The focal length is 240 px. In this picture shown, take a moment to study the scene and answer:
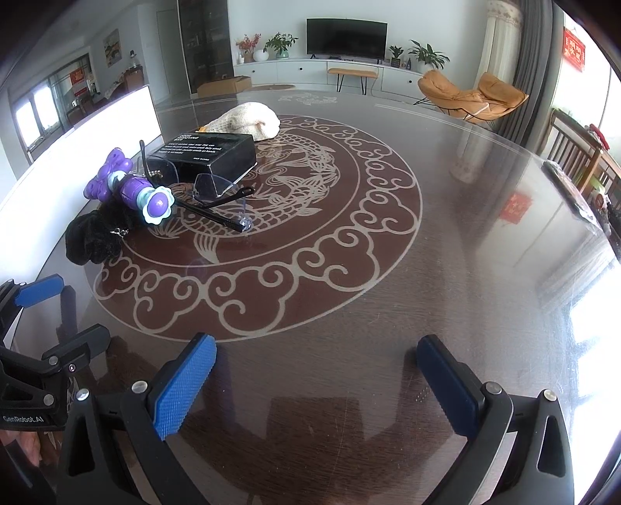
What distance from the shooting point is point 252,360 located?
11.1 cm

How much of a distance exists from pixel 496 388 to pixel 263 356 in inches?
4.14

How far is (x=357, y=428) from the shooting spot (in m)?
0.09

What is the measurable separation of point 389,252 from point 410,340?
2.34 inches

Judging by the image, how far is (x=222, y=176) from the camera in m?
0.17

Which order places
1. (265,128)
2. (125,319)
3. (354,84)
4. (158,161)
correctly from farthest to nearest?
(354,84) → (265,128) → (158,161) → (125,319)

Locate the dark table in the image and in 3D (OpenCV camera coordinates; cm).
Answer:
(427, 272), at (7.2, 0.3, 14.1)

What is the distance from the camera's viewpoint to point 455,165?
0.23 meters

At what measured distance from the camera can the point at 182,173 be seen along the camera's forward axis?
17.5 centimetres

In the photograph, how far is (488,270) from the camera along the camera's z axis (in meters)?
0.14

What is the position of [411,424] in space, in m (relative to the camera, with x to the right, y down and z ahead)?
(0.047, 0.076, 0.090)

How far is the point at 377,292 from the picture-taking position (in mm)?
133

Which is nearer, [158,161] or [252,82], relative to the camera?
[158,161]

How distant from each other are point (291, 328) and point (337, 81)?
2815 millimetres

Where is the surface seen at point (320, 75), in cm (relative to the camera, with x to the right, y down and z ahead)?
(6.1, -210.9, 201.4)

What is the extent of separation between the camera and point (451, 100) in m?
1.17

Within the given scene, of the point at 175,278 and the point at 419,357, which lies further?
the point at 175,278

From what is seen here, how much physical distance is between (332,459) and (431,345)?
2.72 inches
